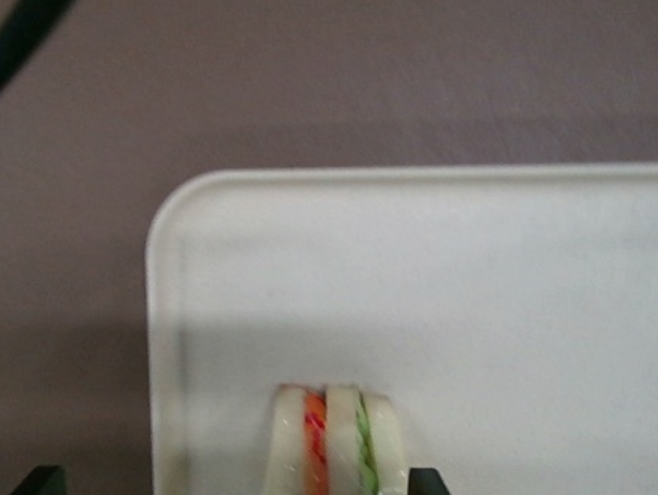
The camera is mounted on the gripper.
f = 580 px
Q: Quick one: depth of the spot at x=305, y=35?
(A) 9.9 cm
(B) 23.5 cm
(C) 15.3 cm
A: (B)
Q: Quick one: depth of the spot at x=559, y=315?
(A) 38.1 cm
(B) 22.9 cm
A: (B)
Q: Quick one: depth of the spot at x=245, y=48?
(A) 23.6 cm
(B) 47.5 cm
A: (A)
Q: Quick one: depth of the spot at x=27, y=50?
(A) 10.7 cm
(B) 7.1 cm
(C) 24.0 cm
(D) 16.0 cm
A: (C)
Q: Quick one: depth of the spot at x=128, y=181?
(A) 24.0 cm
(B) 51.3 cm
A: (A)
